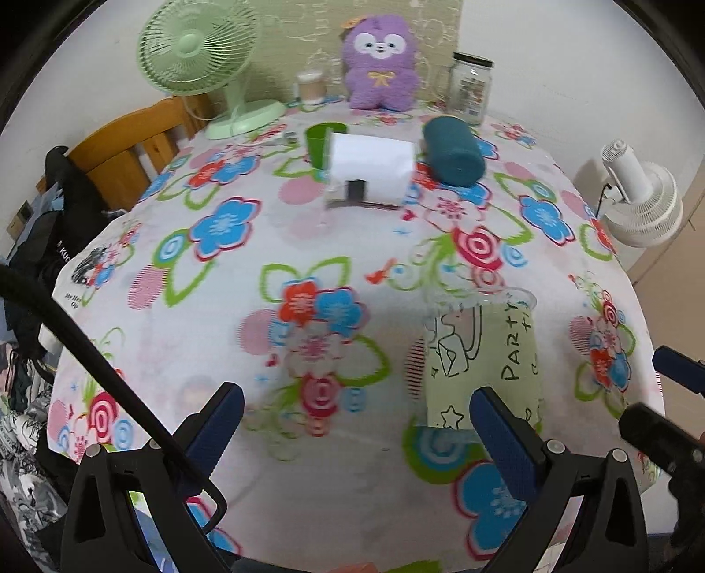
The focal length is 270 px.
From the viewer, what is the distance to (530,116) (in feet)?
1.435

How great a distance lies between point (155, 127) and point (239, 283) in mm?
646

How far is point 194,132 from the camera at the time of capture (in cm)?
47.3

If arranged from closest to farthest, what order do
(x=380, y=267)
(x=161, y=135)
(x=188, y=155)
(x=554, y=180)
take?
1. (x=380, y=267)
2. (x=554, y=180)
3. (x=188, y=155)
4. (x=161, y=135)

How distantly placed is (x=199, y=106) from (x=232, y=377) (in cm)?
63.4

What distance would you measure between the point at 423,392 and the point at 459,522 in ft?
0.311

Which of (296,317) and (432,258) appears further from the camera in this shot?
(432,258)

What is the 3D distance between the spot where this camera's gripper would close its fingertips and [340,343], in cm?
6.0

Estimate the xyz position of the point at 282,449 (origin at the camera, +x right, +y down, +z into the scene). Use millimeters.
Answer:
(-47, 90, 152)

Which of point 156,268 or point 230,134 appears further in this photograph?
point 230,134

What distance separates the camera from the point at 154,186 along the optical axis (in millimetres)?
334

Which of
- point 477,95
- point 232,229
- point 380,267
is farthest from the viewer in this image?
point 477,95

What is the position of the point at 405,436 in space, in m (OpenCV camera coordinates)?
(0.031, 0.081, 0.154)

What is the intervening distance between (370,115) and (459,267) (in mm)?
364

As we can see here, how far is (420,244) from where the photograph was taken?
0.231 metres

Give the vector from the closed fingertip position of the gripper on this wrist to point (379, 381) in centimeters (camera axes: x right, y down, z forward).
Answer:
(1.6, 1.4, 4.3)

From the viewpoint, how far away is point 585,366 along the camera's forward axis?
16.5 cm

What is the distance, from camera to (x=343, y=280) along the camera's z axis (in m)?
0.215

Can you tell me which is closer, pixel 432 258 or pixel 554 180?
pixel 432 258

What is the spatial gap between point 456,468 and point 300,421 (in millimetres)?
106

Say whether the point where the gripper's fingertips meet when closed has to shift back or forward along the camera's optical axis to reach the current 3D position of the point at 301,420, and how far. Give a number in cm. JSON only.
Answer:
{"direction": "forward", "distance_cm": 3.1}

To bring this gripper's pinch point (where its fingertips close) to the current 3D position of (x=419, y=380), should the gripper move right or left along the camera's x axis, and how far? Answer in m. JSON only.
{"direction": "right", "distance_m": 0.043}

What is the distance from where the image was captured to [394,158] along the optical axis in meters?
0.209

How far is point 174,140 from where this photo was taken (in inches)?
20.03

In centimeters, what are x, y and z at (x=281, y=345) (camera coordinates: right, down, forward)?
(-5.3, 2.7, 18.9)

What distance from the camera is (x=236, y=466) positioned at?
0.473ft

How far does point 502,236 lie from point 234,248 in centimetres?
26.4
